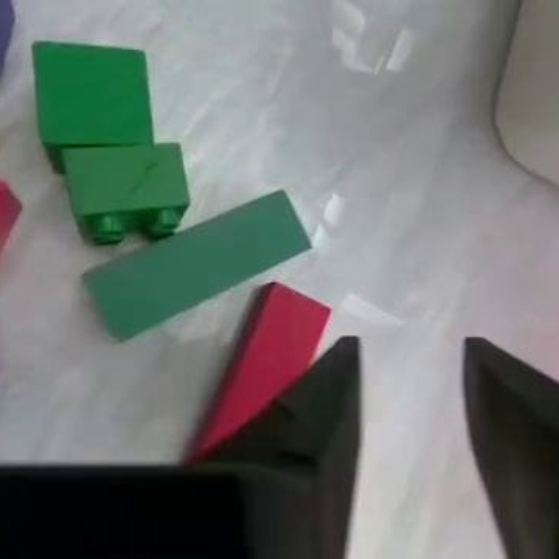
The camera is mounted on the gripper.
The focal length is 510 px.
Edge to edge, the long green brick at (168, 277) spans 0.9 in.
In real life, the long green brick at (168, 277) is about 2.8 in long.
